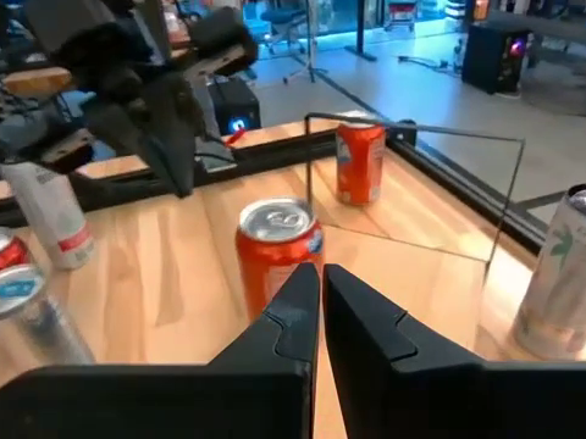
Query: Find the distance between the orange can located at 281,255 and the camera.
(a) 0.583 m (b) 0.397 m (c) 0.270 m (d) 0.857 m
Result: (c)
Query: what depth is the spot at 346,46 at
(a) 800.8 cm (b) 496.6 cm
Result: (b)
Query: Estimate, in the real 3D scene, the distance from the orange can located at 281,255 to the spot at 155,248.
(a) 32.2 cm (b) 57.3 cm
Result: (a)
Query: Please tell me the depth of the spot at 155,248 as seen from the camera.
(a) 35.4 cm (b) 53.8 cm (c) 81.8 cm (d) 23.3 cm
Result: (b)
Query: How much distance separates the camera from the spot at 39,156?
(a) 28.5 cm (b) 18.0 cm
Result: (a)
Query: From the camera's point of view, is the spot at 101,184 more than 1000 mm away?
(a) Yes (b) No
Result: (b)
